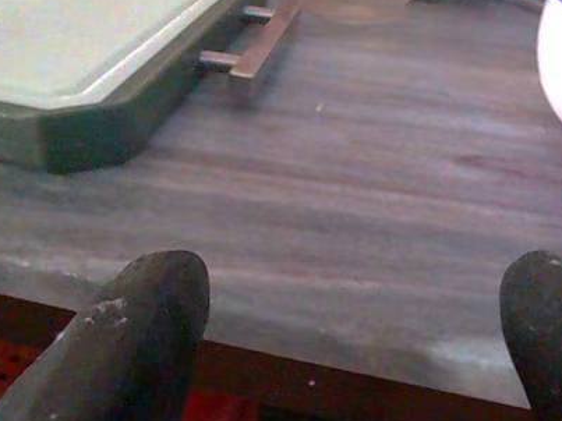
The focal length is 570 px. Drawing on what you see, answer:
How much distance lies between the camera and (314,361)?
15.7 cm

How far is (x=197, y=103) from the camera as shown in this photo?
10.15 inches

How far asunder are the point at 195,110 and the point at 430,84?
13.9cm

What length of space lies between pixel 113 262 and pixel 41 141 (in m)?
0.054

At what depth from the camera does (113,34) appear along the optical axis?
26.3cm

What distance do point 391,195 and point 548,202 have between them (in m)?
0.067

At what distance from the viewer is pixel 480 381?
5.93 inches

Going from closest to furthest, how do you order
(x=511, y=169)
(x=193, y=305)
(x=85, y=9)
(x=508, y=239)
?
(x=193, y=305) < (x=508, y=239) < (x=511, y=169) < (x=85, y=9)

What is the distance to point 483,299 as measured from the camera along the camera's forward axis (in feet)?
0.556

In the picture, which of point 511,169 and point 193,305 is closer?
point 193,305

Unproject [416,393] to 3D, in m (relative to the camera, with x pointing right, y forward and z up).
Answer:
(0.038, 0.156, -0.052)

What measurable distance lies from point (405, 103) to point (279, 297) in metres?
0.161

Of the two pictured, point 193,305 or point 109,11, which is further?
point 109,11

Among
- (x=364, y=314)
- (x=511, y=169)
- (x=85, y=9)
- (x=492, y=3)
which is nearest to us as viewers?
(x=364, y=314)

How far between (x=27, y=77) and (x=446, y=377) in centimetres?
17.7

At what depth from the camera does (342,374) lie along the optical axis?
0.158 m

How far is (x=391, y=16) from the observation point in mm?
412

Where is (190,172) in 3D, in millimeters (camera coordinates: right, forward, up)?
(-33, 211, 13)

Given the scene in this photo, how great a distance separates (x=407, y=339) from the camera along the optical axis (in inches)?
6.02

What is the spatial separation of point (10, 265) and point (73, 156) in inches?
1.88

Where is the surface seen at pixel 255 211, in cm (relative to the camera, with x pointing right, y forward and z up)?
(-0.9, 19.5, -0.1)

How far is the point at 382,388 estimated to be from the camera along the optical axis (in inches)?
6.19

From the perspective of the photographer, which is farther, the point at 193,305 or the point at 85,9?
the point at 85,9
